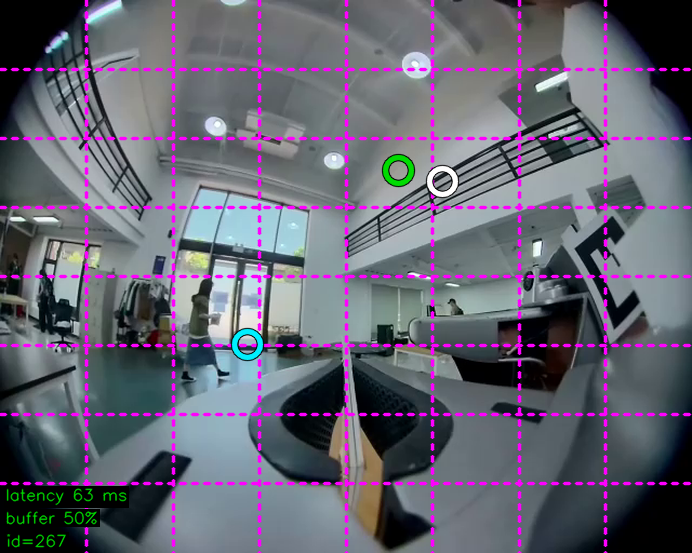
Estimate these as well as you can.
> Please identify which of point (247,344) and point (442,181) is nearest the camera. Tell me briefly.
Looks like point (442,181).
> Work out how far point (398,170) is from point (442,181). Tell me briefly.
~1.42 meters
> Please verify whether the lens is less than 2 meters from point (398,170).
no
